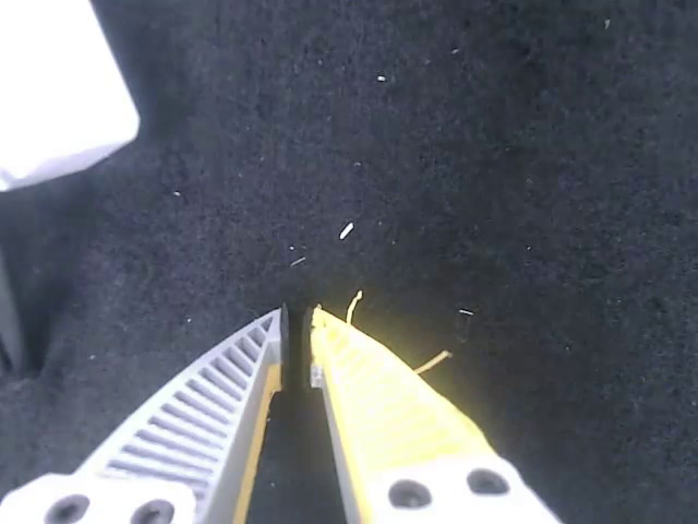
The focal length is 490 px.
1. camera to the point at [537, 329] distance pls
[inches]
About 5.9 inches.
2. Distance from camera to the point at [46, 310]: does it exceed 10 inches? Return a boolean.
False
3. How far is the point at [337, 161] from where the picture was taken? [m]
About 0.139 meters.
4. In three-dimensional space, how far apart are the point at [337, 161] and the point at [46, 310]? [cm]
About 8.8 centimeters.
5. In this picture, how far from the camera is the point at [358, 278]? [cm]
About 14.2 centimeters.
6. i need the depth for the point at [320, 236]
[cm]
About 14.0 centimeters.
